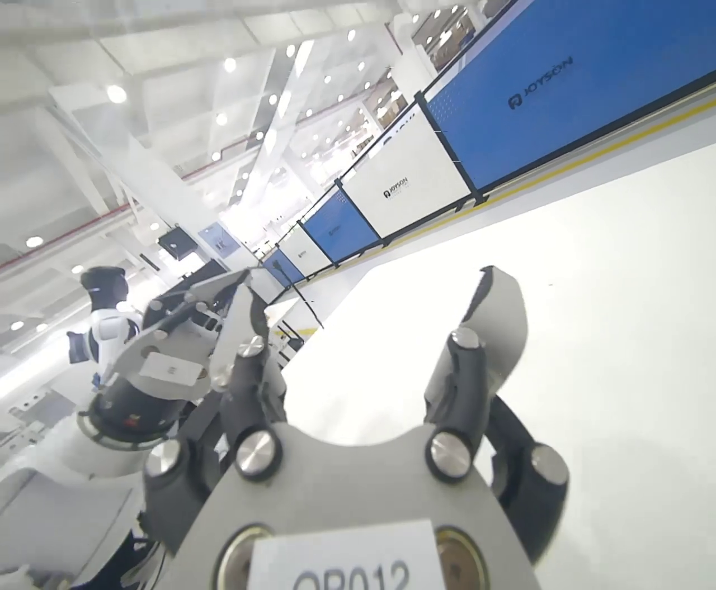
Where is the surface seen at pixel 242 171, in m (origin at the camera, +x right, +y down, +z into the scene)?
(-2.938, -2.700, 6.163)

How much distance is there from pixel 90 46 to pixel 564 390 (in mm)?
5990

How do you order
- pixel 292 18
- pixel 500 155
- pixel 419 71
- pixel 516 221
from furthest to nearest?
pixel 419 71
pixel 292 18
pixel 500 155
pixel 516 221

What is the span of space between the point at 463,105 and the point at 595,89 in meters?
0.78

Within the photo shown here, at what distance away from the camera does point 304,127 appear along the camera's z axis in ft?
19.64

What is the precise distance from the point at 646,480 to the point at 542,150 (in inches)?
92.46

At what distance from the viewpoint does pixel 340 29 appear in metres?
5.08

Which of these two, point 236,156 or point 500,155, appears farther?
point 236,156

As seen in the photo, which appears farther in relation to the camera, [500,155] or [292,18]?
[292,18]

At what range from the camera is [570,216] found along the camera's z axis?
36.9 cm

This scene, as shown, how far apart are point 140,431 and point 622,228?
53.7cm

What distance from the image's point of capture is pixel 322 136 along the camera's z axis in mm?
6161

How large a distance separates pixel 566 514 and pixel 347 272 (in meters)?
3.38

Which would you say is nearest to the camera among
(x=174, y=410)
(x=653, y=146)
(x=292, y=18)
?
(x=174, y=410)

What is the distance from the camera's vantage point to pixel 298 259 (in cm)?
469.1

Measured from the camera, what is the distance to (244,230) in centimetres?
599.6

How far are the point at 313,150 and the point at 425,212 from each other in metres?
4.57

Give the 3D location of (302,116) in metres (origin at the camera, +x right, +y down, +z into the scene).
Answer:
(-1.416, -3.913, 5.985)

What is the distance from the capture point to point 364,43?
593.6 centimetres

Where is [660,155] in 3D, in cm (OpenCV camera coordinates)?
(148.1, -62.9, 125.5)

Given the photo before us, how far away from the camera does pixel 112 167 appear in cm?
379.9

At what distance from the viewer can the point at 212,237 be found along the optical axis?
4.47m

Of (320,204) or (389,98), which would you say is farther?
(389,98)
